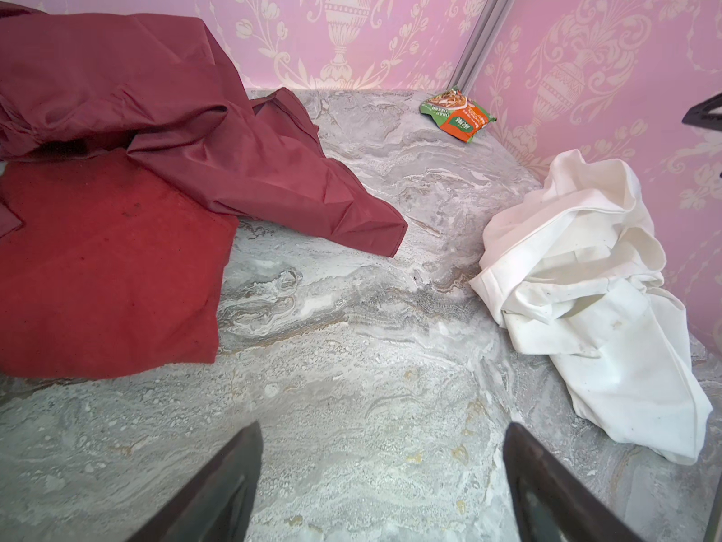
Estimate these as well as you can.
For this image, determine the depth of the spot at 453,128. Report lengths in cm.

roughly 55.8 centimetres

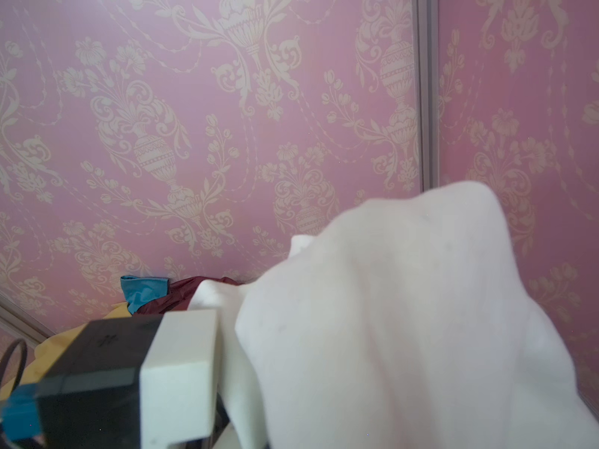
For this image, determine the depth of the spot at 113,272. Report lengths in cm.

roughly 73.3 centimetres

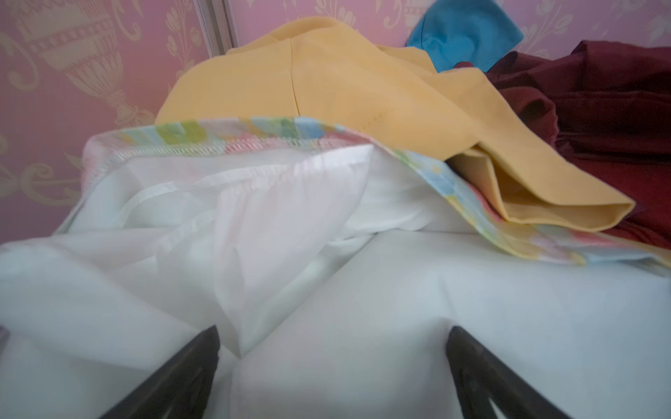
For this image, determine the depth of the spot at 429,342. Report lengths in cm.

roughly 9.0 centimetres

